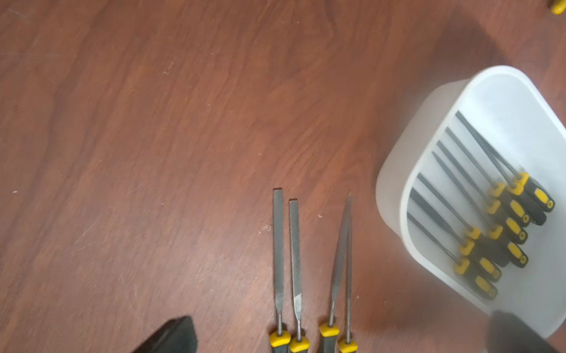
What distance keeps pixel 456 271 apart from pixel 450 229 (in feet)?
0.141

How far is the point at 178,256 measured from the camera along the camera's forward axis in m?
0.263

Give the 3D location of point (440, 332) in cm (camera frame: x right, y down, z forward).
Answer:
(17.3, 16.0, 33.6)

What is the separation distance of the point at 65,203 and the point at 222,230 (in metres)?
0.100

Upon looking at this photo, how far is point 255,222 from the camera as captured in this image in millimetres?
269

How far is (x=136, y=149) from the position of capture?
24.2cm

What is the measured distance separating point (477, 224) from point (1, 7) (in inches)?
16.01

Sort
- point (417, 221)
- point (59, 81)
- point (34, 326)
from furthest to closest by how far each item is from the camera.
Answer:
point (417, 221), point (34, 326), point (59, 81)

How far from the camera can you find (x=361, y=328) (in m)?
0.313

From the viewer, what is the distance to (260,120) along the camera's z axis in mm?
253

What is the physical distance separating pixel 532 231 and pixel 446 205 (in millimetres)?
126

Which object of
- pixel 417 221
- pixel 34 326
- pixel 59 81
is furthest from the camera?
pixel 417 221

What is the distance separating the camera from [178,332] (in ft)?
0.303

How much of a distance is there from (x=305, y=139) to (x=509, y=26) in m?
0.243

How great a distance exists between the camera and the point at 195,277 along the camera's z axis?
0.268 m

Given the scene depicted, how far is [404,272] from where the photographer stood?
310mm

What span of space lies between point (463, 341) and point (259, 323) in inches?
9.34

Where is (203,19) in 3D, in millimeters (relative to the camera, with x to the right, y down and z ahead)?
(-54, -105, 231)

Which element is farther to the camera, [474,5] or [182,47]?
[474,5]

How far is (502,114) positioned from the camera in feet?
0.884

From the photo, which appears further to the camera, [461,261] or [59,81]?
[461,261]

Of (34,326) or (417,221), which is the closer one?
(34,326)

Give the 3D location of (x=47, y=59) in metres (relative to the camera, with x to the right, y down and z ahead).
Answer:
(-0.141, -0.069, 0.222)
